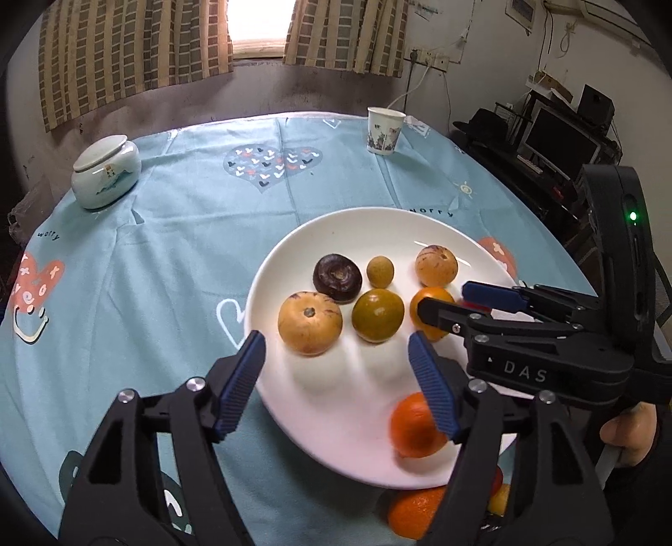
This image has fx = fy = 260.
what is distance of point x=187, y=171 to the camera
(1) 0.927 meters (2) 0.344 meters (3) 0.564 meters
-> 2
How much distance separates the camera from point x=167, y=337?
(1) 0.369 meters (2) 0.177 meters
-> 2
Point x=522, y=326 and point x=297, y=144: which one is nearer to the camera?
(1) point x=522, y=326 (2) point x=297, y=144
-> 1
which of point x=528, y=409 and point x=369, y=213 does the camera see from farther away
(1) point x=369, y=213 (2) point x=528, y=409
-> 1
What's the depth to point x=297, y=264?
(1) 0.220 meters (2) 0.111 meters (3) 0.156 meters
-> 1
